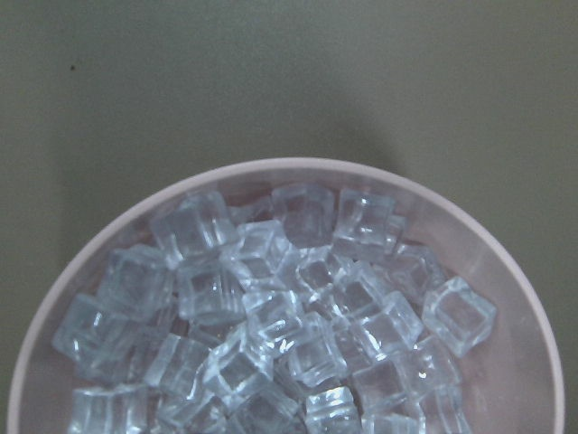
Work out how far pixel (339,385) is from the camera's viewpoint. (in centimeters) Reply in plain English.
The camera is separated from pixel (339,385) by 18.8 cm.
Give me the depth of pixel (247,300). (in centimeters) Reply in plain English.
The estimated depth of pixel (247,300) from the camera is 17.5 cm.
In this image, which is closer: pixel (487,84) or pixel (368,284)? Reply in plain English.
Weighing pixel (487,84) against pixel (368,284) for camera distance, the nearer is pixel (368,284).
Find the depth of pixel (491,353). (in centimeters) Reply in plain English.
The camera is separated from pixel (491,353) by 18.1 cm.
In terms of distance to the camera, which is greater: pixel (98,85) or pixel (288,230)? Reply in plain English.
Out of pixel (98,85) and pixel (288,230), the one further from the camera is pixel (98,85).
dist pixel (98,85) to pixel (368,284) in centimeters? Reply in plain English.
The estimated distance from pixel (368,284) to pixel (98,85) is 17.5 cm.
